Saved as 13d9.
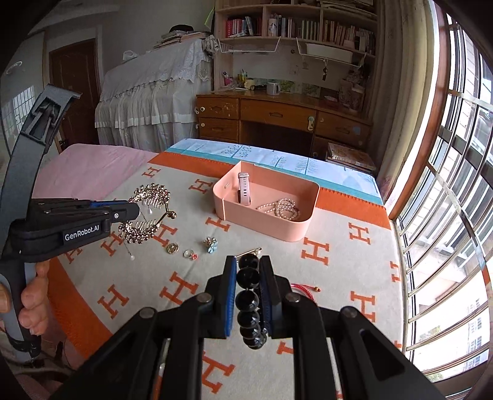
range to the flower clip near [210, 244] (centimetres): 28.2
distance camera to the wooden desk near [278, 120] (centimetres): 107.0
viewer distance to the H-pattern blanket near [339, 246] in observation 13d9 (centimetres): 29.5
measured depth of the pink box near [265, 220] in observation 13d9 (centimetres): 29.3
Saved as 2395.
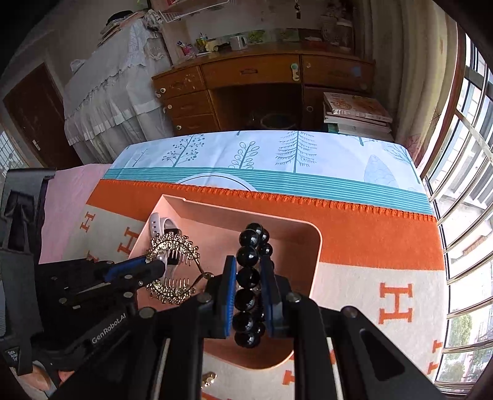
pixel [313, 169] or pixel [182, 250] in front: pixel [182, 250]
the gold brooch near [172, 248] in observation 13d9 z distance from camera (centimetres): 28.3
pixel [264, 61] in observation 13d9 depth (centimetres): 122.4
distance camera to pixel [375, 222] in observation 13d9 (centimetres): 33.6
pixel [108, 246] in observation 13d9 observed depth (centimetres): 27.8
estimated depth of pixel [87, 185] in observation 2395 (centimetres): 61.5
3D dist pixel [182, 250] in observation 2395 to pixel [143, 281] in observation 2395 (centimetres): 5.4
